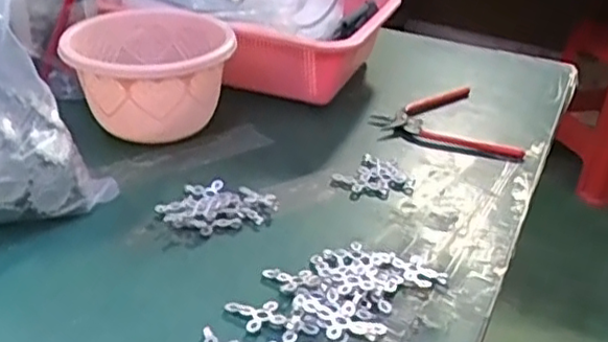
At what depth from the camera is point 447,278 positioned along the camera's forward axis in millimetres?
468

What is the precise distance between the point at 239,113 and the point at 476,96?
0.258m

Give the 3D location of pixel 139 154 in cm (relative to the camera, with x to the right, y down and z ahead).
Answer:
(-14.2, -1.5, 60.1)

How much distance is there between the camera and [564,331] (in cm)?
153.5

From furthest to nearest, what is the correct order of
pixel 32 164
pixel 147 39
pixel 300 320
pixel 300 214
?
pixel 147 39, pixel 300 214, pixel 32 164, pixel 300 320

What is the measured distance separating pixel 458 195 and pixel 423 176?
0.129 ft

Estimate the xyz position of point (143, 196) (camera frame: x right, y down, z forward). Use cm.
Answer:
(-12.5, 1.9, 54.0)

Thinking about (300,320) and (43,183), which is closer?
(300,320)

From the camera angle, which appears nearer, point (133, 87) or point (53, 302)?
point (53, 302)

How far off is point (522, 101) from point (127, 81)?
1.354 ft

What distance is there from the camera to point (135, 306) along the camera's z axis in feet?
1.439

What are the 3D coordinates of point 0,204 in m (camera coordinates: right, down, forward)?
(-0.204, 0.022, 0.471)

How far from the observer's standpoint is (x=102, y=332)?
0.417m

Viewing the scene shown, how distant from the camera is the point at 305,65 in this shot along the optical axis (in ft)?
2.125

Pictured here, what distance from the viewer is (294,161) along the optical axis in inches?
23.74

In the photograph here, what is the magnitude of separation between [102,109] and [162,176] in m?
0.083

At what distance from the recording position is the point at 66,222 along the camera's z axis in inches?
20.17

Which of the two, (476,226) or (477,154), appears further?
(477,154)

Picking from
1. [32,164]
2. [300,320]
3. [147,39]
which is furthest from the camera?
[147,39]

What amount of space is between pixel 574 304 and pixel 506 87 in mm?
1044

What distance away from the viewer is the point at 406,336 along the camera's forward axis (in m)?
0.420

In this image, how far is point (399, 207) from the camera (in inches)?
21.52

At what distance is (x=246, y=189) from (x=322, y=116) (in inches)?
6.51
